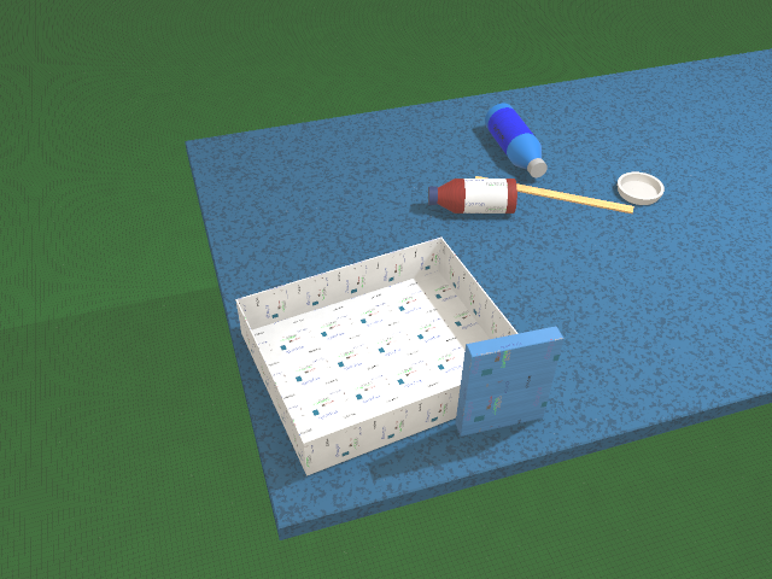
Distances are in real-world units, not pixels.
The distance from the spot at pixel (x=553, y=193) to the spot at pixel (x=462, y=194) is 0.174 m.
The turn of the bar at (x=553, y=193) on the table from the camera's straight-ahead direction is 74°.
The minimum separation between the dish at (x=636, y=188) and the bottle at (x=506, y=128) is 0.119 m.
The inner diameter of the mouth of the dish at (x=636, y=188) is 0.065 m.
